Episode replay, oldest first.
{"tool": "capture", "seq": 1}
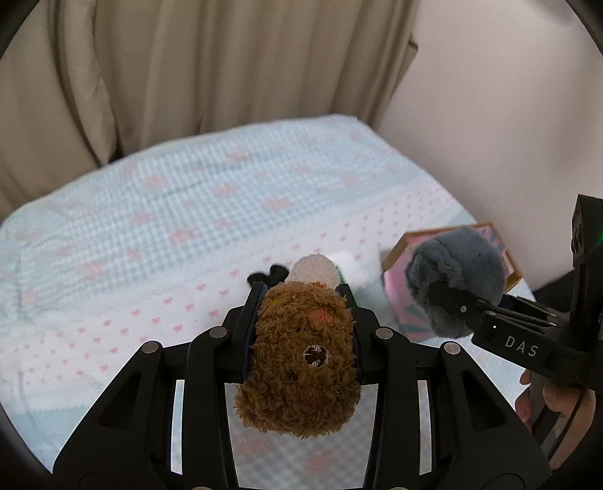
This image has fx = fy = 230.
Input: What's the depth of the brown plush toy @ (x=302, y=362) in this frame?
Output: 3.0 inches
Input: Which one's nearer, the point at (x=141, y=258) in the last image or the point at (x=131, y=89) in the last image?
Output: the point at (x=141, y=258) in the last image
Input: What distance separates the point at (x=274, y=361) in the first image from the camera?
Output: 3.0 inches
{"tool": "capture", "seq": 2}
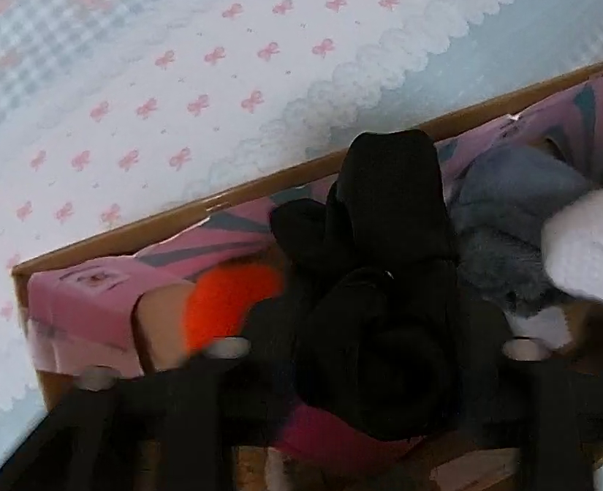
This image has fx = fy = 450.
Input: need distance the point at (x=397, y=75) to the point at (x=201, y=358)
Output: 10.9 inches
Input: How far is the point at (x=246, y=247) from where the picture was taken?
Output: 9.2 inches
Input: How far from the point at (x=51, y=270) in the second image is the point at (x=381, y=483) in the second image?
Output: 8.3 inches
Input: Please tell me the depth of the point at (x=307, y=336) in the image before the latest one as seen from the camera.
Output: 3.2 inches
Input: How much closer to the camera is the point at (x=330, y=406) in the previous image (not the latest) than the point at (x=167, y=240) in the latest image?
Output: 5.5 inches
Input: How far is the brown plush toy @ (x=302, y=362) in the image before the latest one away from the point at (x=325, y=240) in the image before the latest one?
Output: 16.4 inches
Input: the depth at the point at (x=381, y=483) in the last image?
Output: 9.3 inches
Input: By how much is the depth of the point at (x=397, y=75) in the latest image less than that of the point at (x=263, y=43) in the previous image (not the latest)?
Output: 8.7 inches
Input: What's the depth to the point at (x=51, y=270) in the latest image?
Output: 8.2 inches
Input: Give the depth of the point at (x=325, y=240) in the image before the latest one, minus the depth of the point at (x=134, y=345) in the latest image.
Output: 8.2 inches
